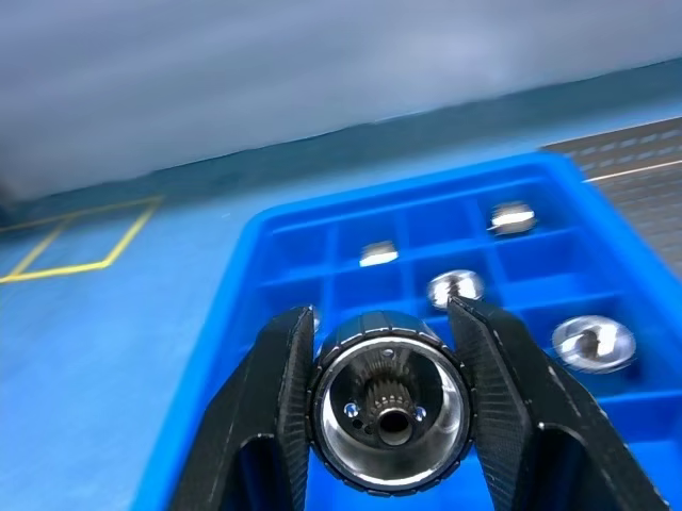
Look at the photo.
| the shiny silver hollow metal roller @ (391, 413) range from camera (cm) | 7.7 |
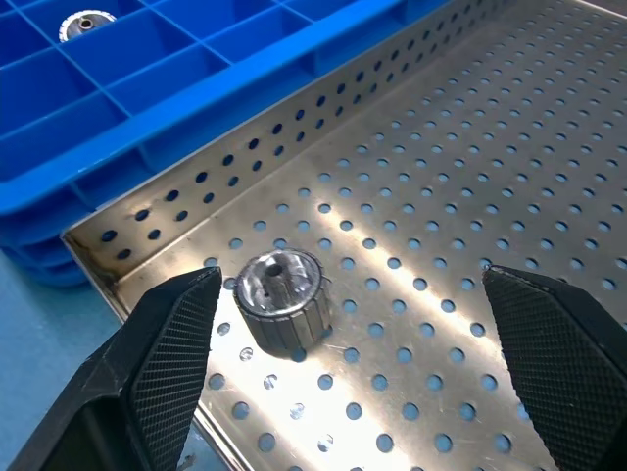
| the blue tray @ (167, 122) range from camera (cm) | 15.6 |
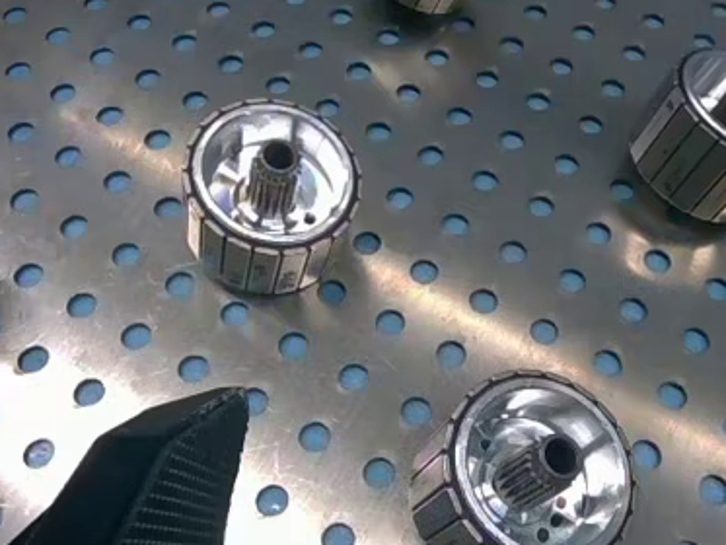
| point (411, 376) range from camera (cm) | 17.9 |
